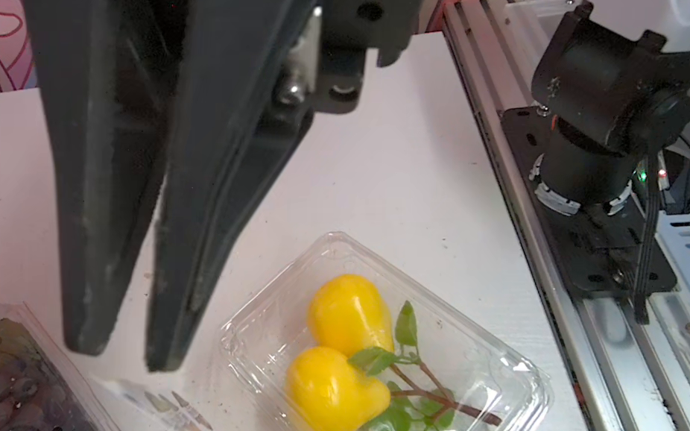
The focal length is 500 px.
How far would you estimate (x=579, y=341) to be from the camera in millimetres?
410

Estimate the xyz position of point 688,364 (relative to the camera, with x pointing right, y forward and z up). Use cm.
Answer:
(21.7, 39.7, -9.4)

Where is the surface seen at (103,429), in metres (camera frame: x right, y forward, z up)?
(-0.157, 0.297, -0.132)

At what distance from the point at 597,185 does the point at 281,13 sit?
40.7 centimetres

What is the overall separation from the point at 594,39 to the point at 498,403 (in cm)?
23.1

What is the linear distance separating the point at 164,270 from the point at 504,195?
45.0 centimetres

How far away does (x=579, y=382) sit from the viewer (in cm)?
40.0

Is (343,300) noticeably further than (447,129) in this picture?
No

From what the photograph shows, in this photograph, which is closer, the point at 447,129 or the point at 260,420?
the point at 260,420

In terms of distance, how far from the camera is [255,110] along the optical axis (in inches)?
3.75

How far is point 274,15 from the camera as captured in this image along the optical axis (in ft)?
0.30

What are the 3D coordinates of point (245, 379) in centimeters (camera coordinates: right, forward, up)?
(-7.8, 37.6, -11.8)

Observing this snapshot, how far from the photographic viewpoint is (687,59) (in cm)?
36.8

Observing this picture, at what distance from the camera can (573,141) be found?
17.09 inches

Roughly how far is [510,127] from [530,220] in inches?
4.08

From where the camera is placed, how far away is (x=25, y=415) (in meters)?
0.28

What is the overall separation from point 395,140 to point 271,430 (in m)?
0.30

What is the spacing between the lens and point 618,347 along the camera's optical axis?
0.41 meters

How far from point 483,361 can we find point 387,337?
58 millimetres

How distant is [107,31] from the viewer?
8.9 cm
